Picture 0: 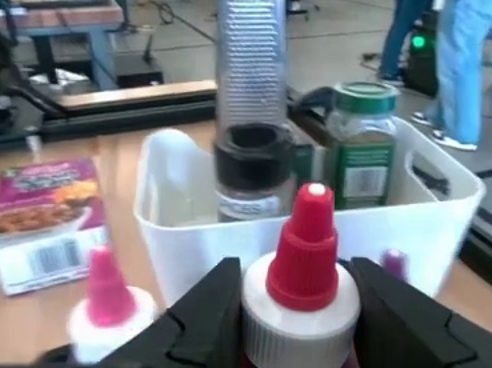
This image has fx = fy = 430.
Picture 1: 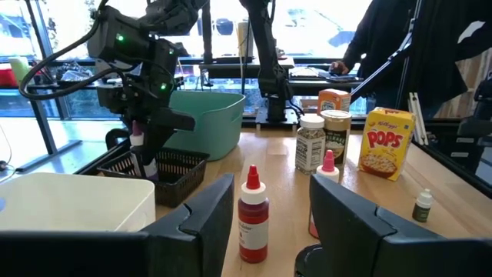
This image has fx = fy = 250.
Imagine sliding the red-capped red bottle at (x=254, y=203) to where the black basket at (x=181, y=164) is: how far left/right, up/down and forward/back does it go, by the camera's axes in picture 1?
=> 13 cm to the left, then 2 cm up, then 21 cm forward
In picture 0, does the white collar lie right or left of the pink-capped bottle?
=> right
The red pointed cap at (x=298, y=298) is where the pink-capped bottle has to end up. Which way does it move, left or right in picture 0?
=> right
